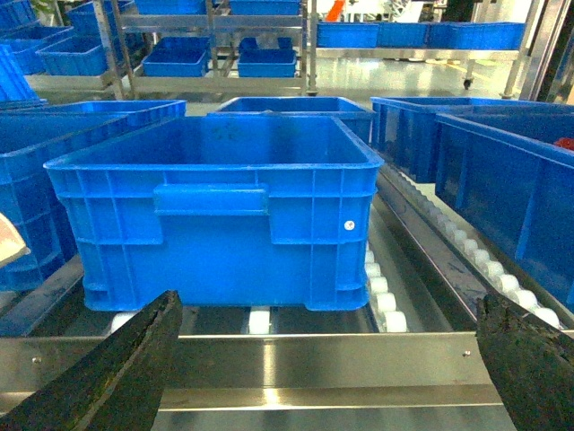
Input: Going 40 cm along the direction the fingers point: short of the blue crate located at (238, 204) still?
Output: no
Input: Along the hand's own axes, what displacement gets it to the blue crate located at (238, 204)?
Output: 6.0 cm to the left / 7.8 cm down / 21.2 cm forward
